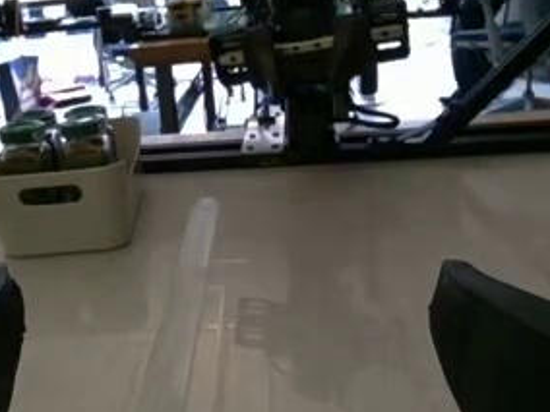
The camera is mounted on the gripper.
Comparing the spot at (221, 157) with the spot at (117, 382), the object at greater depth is the spot at (221, 157).
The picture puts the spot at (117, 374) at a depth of 42.2 cm.
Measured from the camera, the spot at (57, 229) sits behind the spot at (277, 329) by 11.3 cm.
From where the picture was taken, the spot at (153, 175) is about 77.7 cm away.
